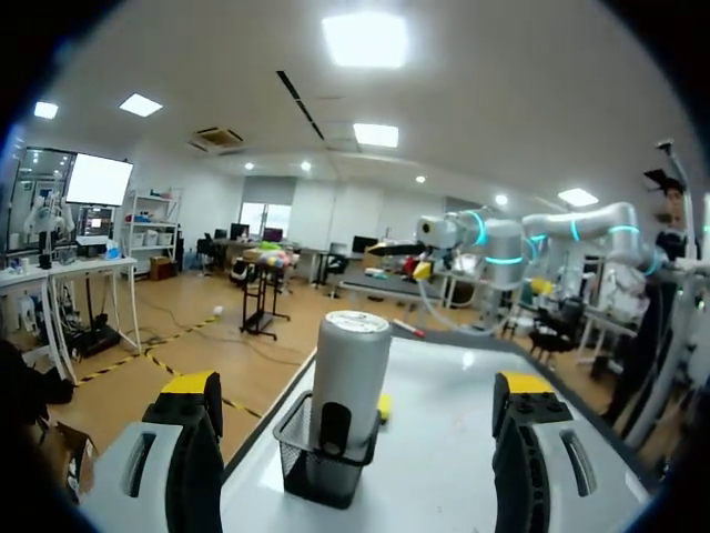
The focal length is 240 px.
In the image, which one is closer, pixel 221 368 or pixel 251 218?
pixel 221 368

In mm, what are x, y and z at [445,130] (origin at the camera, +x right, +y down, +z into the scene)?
(1065, -1812, 2413)

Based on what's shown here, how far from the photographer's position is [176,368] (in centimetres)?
122.7

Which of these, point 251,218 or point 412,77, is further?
point 251,218

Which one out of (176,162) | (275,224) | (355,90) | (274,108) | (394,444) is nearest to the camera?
(394,444)

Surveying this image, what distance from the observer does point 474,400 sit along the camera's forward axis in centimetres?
36.8

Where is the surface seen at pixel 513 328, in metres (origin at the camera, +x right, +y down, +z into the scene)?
(1.797, 0.629, 2.303)

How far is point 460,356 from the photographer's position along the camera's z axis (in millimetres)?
579

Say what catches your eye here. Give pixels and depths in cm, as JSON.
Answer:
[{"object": "probe", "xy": [348, 372], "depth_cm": 13.3}]

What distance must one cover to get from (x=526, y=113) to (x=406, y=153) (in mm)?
2136

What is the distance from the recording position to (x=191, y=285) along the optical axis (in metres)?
3.16

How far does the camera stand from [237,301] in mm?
3042

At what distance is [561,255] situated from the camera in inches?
150.36

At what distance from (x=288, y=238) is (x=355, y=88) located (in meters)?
3.62

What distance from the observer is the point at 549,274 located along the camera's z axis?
3.95m

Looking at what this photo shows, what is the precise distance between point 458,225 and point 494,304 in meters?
1.93

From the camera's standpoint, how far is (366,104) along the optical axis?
2175 millimetres

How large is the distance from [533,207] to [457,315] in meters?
2.82
